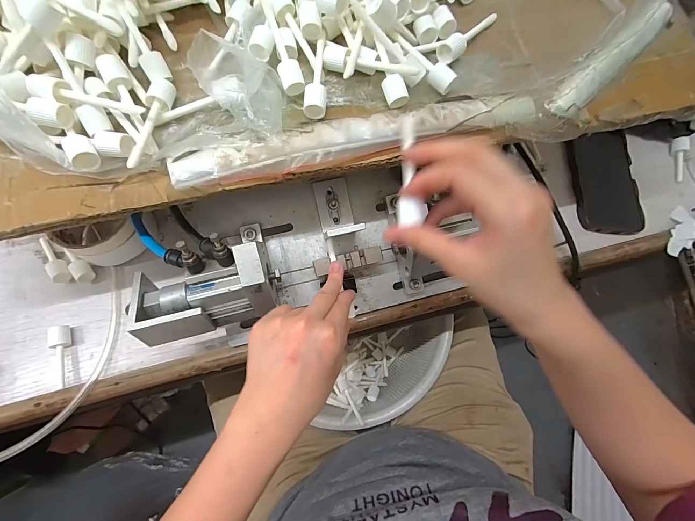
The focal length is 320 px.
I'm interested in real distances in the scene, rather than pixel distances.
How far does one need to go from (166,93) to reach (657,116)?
43.3 centimetres

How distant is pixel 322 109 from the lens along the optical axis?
10.10 inches

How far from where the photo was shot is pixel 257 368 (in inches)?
9.17

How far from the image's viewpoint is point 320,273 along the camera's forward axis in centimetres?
31.2

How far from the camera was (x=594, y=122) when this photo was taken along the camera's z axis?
0.281m

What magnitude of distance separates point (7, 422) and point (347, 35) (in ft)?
1.621

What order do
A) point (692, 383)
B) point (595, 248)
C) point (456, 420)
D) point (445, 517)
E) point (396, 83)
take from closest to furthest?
point (445, 517) → point (396, 83) → point (595, 248) → point (456, 420) → point (692, 383)

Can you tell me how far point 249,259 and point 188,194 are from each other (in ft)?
0.225

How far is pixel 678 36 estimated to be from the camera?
305mm

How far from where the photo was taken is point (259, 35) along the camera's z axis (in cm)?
26.1

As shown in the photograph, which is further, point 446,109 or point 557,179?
point 557,179

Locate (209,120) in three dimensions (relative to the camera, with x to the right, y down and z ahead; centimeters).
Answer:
(-11.3, -11.5, 26.1)

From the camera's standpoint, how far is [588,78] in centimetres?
27.4

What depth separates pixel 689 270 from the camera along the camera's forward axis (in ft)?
3.860

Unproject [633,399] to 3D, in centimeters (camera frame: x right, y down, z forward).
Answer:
(20.6, 10.0, 22.8)

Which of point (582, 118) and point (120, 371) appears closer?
point (582, 118)

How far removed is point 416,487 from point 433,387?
24.2 cm

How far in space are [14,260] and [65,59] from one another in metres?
0.263

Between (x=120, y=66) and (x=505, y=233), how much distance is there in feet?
1.025

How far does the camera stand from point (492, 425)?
45.3 centimetres

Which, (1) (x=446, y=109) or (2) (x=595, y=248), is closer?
(1) (x=446, y=109)

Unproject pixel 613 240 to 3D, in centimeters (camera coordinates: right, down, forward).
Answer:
(34.4, -2.6, 41.1)

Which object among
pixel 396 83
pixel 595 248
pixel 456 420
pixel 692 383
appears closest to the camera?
pixel 396 83
